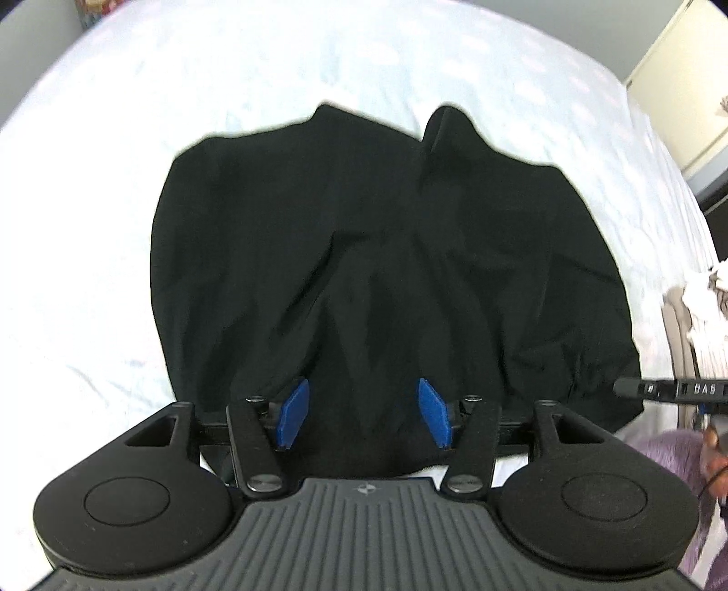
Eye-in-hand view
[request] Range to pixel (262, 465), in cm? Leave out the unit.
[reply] 6.6
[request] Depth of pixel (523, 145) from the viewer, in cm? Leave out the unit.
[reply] 44.1
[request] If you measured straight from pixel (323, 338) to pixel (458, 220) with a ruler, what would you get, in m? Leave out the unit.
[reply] 0.189
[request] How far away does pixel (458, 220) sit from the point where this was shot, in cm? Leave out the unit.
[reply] 34.5
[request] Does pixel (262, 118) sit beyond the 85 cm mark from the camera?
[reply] no
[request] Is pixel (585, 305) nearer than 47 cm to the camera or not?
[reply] yes
